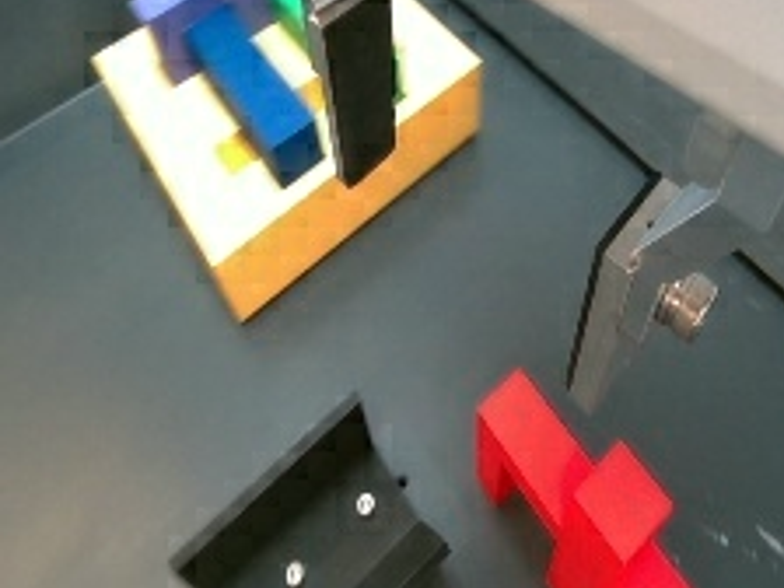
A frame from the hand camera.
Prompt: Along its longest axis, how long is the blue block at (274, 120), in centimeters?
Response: 13.3 cm

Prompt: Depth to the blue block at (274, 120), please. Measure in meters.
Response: 0.367 m

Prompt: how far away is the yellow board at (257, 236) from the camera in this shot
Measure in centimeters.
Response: 36.8 cm

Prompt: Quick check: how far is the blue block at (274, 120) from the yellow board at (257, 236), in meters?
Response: 0.060 m

